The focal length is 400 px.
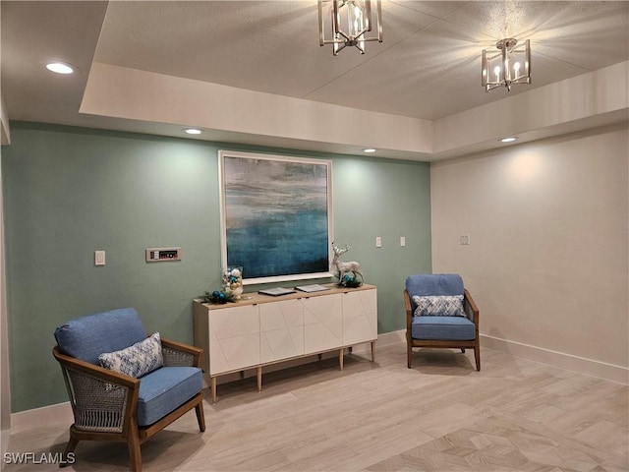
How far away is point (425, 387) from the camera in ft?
11.4

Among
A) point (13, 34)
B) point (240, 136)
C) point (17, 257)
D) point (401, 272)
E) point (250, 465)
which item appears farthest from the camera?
point (401, 272)

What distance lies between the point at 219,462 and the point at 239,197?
7.28 feet

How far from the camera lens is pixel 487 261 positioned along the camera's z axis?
178 inches

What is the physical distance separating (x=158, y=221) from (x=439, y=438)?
2.70 metres

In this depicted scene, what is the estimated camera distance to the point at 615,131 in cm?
341

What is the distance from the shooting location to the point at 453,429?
275cm

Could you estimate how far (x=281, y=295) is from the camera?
3.66m

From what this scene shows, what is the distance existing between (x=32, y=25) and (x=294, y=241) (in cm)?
282

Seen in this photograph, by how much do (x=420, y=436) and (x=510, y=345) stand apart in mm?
2144

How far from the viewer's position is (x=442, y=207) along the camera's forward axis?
5035mm

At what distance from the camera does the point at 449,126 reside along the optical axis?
4375 mm

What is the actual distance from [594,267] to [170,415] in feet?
12.0

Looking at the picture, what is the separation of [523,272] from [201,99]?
3.53 m

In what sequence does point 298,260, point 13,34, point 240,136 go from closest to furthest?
1. point 13,34
2. point 240,136
3. point 298,260

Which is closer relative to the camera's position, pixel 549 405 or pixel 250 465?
pixel 250 465

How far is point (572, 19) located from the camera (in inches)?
91.2

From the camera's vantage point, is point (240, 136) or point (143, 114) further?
point (240, 136)

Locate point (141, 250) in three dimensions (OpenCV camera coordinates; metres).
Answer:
(-1.44, 0.12, 3.33)

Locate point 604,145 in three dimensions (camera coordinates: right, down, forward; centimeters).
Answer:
(252, -79, 348)

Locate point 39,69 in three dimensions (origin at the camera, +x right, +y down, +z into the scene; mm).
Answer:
(-1397, -847, 2039)

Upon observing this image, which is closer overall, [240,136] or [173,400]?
[173,400]

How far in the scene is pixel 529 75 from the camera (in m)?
2.48
